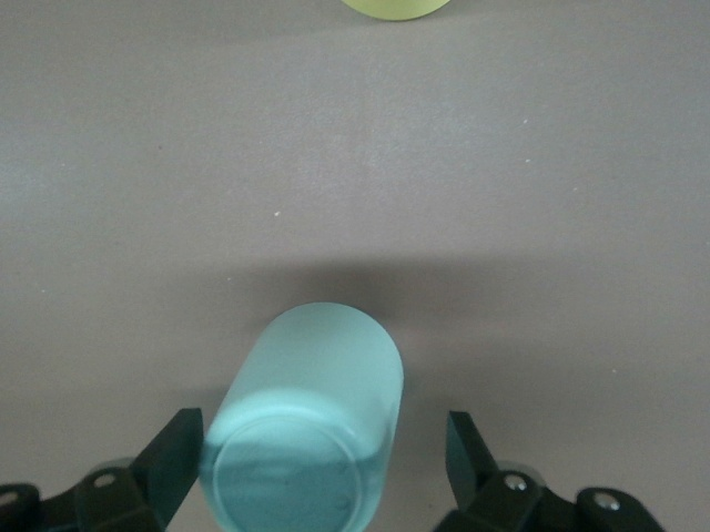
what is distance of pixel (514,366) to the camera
Looks like 7.9 inches.
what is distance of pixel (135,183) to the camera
Looks like 7.8 inches.
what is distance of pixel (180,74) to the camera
Looks like 7.5 inches.
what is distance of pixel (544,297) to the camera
Looks like 7.7 inches.
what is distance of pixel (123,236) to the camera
Looks like 7.9 inches.
